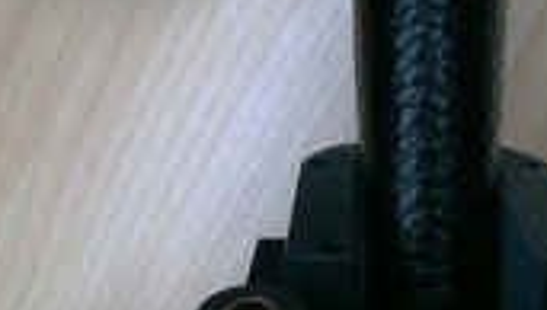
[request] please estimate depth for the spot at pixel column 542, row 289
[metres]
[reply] It's 0.073 m away.
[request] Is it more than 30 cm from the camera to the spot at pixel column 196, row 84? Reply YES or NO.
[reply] NO
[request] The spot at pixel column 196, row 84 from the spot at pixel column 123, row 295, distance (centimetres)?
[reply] About 6.9 cm apart.
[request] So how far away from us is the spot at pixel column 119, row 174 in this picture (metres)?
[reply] Estimated at 0.222 m.
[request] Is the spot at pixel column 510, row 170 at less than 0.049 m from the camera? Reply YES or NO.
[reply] NO
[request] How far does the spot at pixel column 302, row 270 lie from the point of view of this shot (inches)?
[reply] Around 3.0 in.
